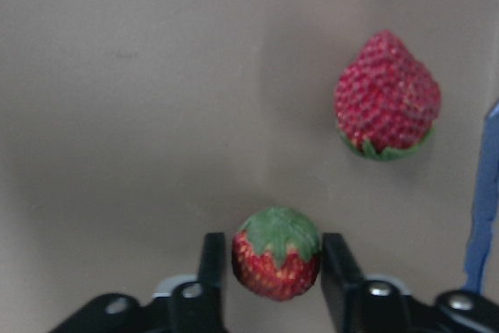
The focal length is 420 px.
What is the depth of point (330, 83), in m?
0.141
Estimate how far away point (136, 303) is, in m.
0.111
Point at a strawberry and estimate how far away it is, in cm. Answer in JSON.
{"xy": [385, 95], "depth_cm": 11.5}
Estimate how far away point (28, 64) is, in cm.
13.8
